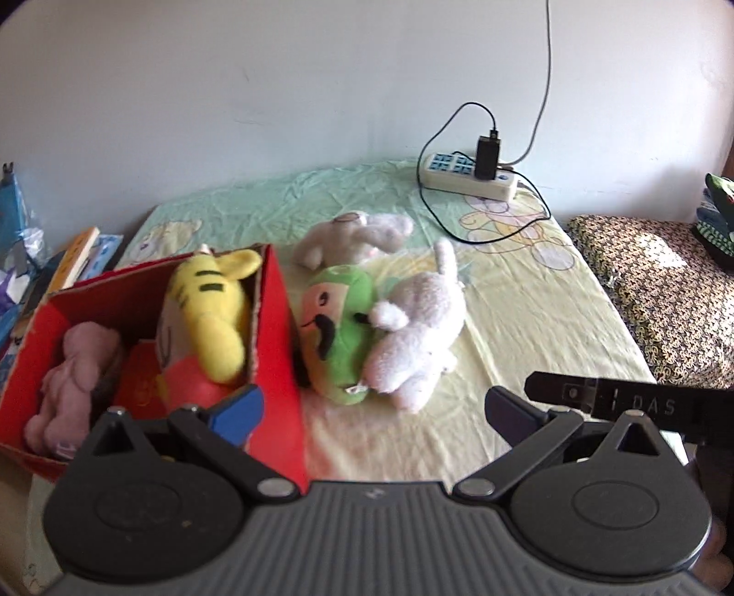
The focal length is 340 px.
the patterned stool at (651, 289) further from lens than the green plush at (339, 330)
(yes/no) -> Yes.
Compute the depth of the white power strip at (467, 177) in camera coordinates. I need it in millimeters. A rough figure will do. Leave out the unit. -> 524
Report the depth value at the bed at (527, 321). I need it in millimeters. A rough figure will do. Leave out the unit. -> 358
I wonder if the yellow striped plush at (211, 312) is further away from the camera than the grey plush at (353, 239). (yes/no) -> No.
